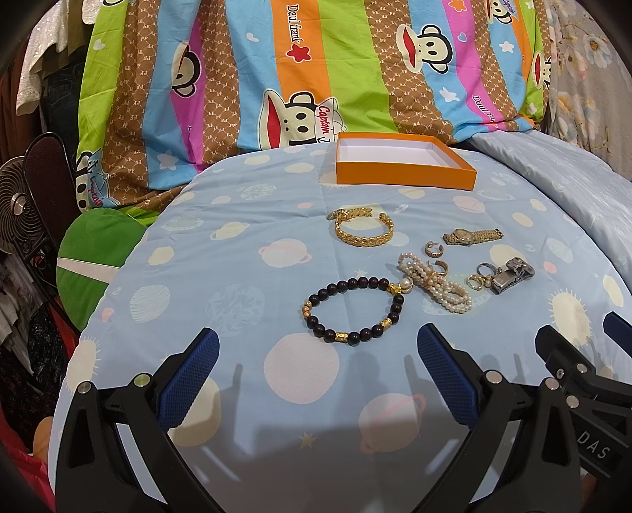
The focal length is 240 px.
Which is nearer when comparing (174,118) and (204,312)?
(204,312)

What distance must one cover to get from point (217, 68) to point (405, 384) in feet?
2.59

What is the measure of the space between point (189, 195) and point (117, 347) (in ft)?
0.91

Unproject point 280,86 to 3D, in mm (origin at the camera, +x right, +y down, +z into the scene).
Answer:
(-86, -419, 488)

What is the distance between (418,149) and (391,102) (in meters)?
0.19

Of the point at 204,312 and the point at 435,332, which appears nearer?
the point at 435,332

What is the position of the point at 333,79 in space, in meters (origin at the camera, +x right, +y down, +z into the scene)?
(0.047, -0.456, 0.503)

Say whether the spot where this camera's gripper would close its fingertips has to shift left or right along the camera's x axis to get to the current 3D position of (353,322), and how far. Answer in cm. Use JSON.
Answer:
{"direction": "right", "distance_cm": 2.6}

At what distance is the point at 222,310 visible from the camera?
176 millimetres

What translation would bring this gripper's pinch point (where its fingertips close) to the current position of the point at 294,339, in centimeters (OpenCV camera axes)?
(-1.4, 2.0, 2.3)

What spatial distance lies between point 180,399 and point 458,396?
101 millimetres

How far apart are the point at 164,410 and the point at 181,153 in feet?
2.20

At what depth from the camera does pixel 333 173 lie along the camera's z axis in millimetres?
354

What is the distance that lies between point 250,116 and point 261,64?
14.7 cm

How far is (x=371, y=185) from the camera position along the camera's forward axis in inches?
12.34

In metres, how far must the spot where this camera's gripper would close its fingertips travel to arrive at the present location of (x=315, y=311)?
0.04

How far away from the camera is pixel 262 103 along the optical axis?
0.51m

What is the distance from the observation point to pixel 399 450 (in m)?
0.09

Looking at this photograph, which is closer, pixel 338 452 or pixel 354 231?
pixel 338 452

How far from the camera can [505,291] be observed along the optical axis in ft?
0.52

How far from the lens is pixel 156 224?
0.30 meters

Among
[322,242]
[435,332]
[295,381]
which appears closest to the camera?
[435,332]

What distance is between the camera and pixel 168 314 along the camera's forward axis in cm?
17.5

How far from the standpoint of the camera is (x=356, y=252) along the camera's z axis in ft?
0.70

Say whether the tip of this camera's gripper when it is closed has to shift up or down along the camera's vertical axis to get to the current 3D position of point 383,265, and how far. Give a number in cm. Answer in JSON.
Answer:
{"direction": "up", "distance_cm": 2.7}

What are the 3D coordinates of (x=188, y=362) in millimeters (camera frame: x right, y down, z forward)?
(-49, 41, 78)

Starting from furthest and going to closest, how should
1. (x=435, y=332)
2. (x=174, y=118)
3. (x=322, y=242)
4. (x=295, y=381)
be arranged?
(x=174, y=118)
(x=322, y=242)
(x=295, y=381)
(x=435, y=332)
